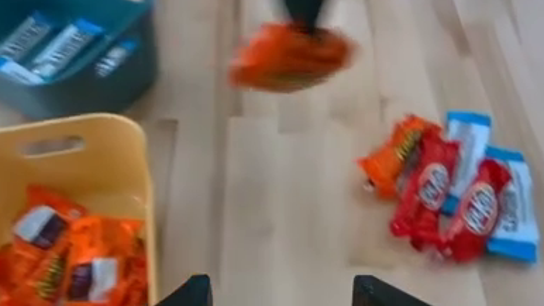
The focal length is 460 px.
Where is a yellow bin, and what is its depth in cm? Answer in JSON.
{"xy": [79, 154], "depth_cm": 32.3}
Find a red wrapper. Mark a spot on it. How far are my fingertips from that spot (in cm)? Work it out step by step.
Where the fingertips would meet: at (284, 294), depth: about 11.0 cm
Red wrapper: at (474, 222), depth: about 30.2 cm
Forward = object depth - fingertip depth = 30.2 - 11.0 = 19.2 cm
Right of the fingertips: about 14.4 cm
Down from the fingertips: about -1.4 cm
Distance = sqrt(forward^2 + right^2 + down^2) = sqrt(19.2^2 + 14.4^2 + (-1.4)^2) = 24.0 cm
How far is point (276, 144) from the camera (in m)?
0.38
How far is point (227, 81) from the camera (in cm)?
41.9
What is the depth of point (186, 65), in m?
0.43
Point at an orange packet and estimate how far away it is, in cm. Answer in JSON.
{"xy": [384, 165], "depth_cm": 33.5}
